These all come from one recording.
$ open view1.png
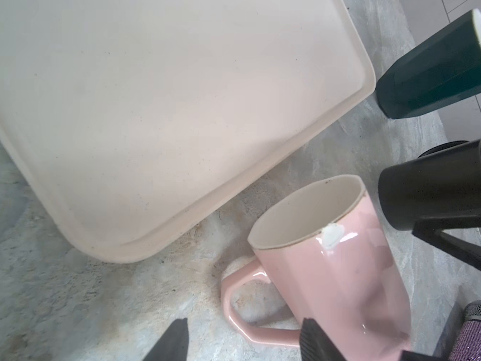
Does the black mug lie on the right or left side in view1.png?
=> right
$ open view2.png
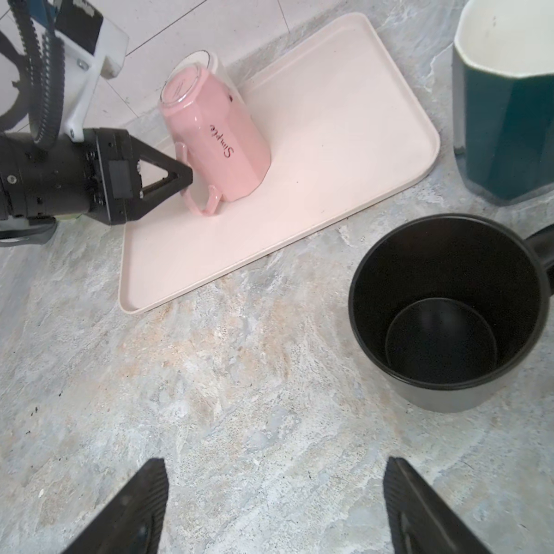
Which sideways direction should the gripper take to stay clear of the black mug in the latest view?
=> left
